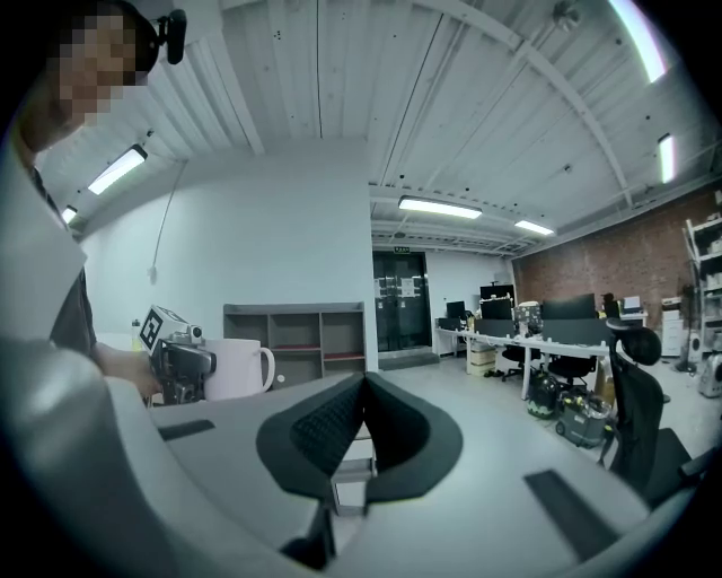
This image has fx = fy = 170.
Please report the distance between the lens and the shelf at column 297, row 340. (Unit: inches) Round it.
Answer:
About 40 in.
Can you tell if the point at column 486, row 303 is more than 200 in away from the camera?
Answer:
No.
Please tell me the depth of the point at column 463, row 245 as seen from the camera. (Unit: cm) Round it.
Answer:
About 391 cm.
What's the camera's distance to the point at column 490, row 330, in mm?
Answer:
About 2198 mm.
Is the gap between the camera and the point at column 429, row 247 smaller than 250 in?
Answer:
Yes.
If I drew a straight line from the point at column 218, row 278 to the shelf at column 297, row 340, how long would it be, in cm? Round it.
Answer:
About 75 cm.
